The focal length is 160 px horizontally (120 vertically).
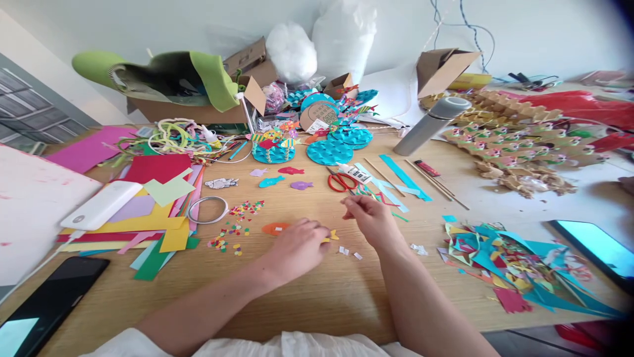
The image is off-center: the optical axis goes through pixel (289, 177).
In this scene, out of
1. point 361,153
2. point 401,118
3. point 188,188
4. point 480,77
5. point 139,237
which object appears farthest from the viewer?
point 480,77

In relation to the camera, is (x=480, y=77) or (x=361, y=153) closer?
(x=361, y=153)

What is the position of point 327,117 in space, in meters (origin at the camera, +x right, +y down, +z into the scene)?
(0.142, -0.299, 0.583)

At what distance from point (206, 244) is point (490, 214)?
0.658 m

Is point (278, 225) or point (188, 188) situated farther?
point (188, 188)

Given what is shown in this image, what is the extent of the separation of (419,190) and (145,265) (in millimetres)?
654

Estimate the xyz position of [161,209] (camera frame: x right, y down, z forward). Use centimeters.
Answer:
(-30.3, 10.0, 36.8)

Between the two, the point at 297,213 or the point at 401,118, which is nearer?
the point at 297,213

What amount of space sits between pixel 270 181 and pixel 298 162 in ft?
0.400

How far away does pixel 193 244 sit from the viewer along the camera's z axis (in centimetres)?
31.9

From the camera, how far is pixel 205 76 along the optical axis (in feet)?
1.047

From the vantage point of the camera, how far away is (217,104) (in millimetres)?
361

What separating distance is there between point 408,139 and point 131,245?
781 mm

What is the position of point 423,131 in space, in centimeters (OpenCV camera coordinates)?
(38.1, -17.5, 43.9)

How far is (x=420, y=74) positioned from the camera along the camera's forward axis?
2.365ft

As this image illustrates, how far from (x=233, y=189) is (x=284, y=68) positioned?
2.183 feet

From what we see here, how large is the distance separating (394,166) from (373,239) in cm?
35.8

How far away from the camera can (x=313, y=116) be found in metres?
0.577

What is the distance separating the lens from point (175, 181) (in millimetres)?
427

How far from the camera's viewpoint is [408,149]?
502 millimetres

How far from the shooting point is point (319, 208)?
1.237ft

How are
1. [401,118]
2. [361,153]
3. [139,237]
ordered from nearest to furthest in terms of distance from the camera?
[139,237] → [361,153] → [401,118]

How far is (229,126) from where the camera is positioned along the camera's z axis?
23.13 inches
